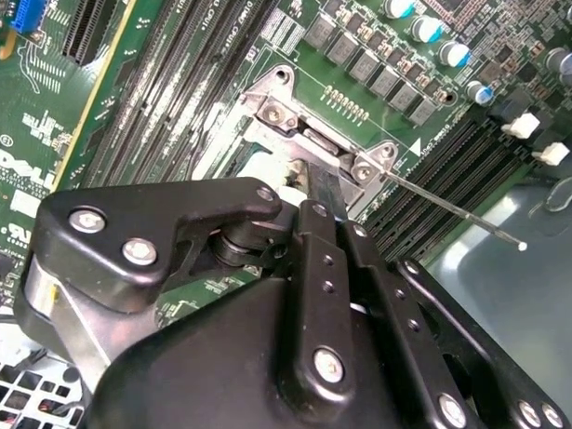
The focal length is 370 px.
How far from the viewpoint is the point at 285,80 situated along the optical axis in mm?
145

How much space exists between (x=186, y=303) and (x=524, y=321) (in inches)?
6.44

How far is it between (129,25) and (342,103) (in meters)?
0.082

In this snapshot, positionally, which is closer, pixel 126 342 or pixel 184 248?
pixel 126 342

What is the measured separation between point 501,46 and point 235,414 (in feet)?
0.512

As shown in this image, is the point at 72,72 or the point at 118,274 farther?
the point at 72,72

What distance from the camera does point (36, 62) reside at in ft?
0.458

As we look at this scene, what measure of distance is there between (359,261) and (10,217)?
0.169 meters

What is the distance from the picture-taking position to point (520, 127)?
13.8cm

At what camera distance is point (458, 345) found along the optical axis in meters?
0.099

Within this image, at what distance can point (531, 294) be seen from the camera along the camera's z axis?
146 millimetres

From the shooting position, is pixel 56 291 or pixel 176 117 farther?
pixel 176 117

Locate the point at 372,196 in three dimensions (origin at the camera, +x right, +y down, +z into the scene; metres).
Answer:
(0.040, -0.008, 0.172)

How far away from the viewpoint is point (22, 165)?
0.531ft

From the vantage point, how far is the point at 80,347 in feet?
0.214

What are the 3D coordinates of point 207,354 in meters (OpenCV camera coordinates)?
(-0.013, 0.023, 0.062)

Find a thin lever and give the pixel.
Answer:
(457, 209)

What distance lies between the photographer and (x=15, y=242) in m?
0.184
